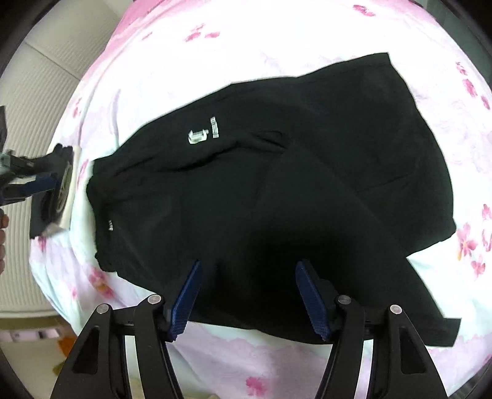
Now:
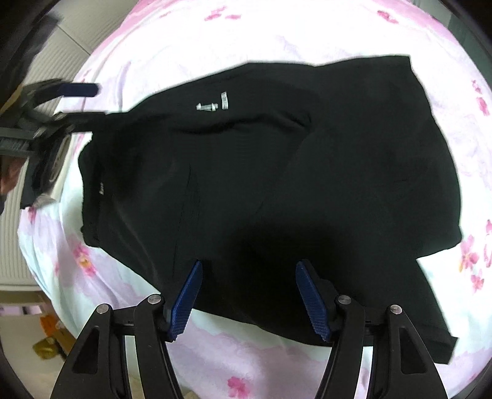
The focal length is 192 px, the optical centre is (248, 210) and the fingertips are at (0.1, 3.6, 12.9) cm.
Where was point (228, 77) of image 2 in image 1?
[217, 99]
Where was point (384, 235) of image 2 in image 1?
[377, 236]
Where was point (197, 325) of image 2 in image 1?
[211, 333]
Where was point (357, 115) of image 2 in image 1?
[340, 125]
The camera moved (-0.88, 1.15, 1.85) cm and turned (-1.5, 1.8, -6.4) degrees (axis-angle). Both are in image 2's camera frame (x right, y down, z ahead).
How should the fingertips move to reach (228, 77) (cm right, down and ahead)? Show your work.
In image 1: (217, 99)
Lens distortion: too large to triangulate
Estimated depth ≈ 17.3 cm
Right of the camera ≈ -2.1 cm
Down from the camera ≈ -14.7 cm
Offset = (right, down, depth) − fingertips = (-2.1, -14.7, 17.3) − (0.1, 3.6, 12.9) = (-2.2, -18.3, 4.4) cm
Would closing now pinch that exact spot? no
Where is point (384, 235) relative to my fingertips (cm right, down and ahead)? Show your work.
In image 1: (377, 236)
Lens distortion: too large to triangulate
Estimated depth ≈ 13.4 cm
Right of the camera ≈ 11.8 cm
Down from the camera ≈ 2.1 cm
Offset = (right, down, depth) − fingertips = (11.8, 2.1, 13.4) − (0.1, 3.6, 12.9) = (11.7, -1.5, 0.5) cm
Would closing now pinch that exact spot? no
